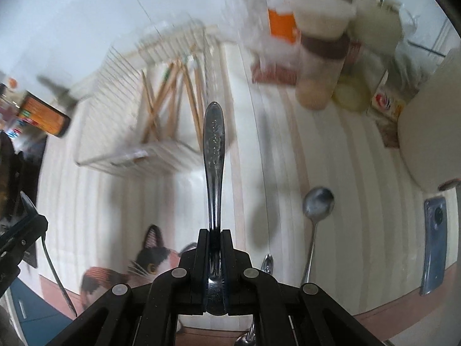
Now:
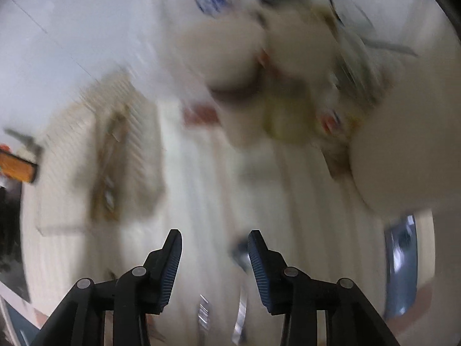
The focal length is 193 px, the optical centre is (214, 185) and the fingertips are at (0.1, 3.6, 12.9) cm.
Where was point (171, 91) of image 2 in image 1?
[255, 43]
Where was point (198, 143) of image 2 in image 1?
[268, 97]
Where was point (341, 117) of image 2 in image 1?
[389, 97]
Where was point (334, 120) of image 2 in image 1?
[384, 98]
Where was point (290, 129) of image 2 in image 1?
[355, 97]
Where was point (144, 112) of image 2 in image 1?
[210, 65]
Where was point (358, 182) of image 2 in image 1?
[405, 155]
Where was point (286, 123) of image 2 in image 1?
[353, 91]
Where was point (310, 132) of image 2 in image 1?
[368, 104]
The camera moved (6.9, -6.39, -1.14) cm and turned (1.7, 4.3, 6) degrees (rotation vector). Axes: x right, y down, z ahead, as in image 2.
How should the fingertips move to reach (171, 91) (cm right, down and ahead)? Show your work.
Same point in image 1: (255, 43)
Lens distortion: too large to triangulate
Estimated depth ≈ 20.5 cm
Right of the camera ≈ -5.1 cm
Down from the camera ≈ -11.1 cm
Offset = (right, down, depth) - fingertips = (-5.1, -11.1, 20.5) - (0.1, 3.6, 12.9) = (-5.2, -14.7, 7.6) cm
If I closed now, would that point be between the fingertips? no
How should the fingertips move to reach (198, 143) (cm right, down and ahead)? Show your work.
Same point in image 1: (268, 97)
Lens distortion: too large to triangulate
Estimated depth ≈ 27.0 cm
Right of the camera = (x - centre x) × depth / focal length = (198 - 214) × 27.0 / 193 = -2.2 cm
Down from the camera = (y - centre y) × depth / focal length = (143 - 185) × 27.0 / 193 = -5.9 cm
Offset = (right, down, depth) - fingertips = (-2.2, -5.9, 27.0) - (0.1, 3.6, 12.9) = (-2.3, -9.5, 14.1) cm
If I closed now, would that point be between the fingertips? no
